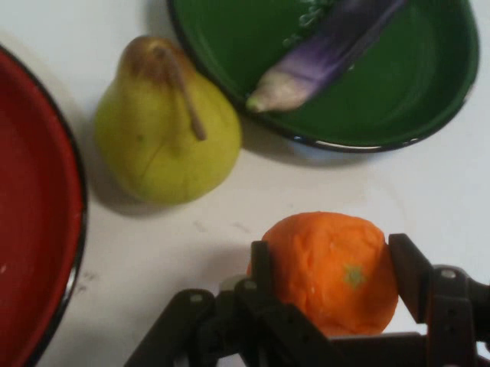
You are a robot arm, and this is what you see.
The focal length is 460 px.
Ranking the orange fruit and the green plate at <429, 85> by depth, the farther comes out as the green plate.
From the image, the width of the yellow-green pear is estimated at 70 mm.
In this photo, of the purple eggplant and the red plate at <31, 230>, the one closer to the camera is the red plate.
